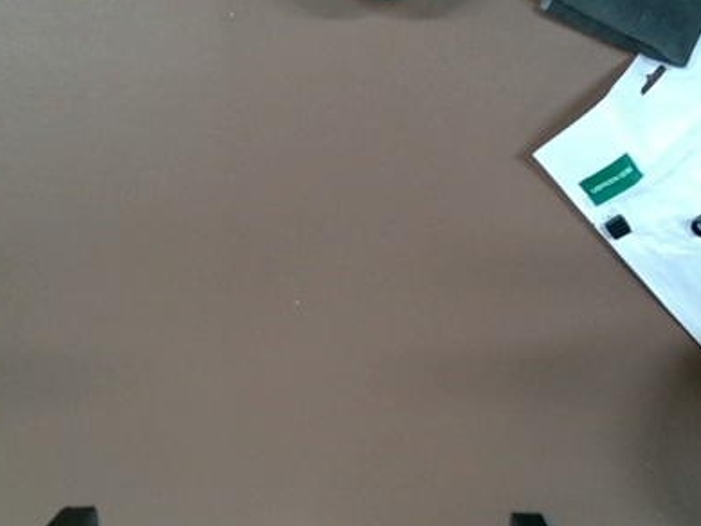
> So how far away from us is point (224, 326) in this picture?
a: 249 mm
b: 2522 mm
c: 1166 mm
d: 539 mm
d
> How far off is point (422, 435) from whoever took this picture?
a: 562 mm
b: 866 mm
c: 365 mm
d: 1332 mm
a
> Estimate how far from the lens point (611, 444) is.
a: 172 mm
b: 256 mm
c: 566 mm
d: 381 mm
c
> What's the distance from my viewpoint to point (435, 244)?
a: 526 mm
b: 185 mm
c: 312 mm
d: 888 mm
a
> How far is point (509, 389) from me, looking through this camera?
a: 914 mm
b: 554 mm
b
